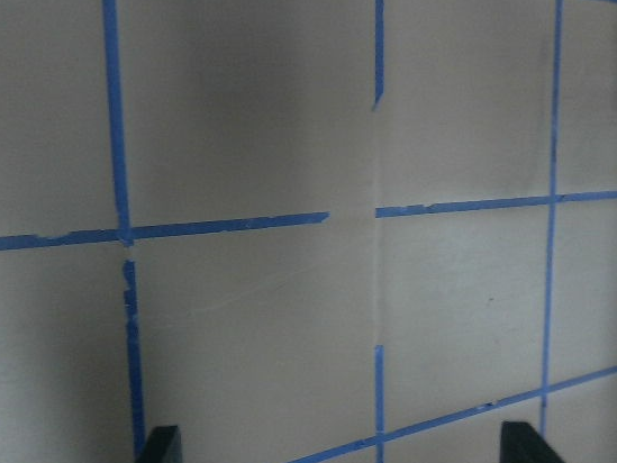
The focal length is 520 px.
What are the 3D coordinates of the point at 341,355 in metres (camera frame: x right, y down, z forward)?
(0.032, 0.124, 0.517)

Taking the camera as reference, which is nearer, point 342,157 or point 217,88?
point 217,88

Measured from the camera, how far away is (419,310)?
0.559 meters

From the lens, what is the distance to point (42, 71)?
38.0 centimetres

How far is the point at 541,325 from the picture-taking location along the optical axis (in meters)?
0.649

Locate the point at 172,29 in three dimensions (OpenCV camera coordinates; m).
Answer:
(-0.109, -0.161, 0.420)

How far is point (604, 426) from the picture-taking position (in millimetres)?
727

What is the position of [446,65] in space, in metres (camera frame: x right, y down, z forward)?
(0.143, -0.171, 0.547)

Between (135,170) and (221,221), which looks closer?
(135,170)

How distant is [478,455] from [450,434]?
0.059 m

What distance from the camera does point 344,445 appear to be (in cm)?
52.8

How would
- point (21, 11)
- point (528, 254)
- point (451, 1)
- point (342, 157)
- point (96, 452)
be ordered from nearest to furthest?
point (21, 11) → point (96, 452) → point (342, 157) → point (451, 1) → point (528, 254)

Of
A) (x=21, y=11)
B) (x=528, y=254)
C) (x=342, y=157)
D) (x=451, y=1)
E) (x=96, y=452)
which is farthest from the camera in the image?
(x=528, y=254)

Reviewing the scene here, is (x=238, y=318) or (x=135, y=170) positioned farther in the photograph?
(x=238, y=318)

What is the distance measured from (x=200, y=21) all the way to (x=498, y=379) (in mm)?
508

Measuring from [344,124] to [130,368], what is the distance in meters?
0.290

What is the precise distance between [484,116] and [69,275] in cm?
44.7

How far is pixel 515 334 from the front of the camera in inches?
24.79

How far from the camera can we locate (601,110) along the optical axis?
666mm

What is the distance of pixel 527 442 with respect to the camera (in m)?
0.130

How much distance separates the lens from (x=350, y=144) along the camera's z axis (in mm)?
503

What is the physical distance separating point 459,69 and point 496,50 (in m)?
0.057

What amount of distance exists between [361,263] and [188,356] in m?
0.189
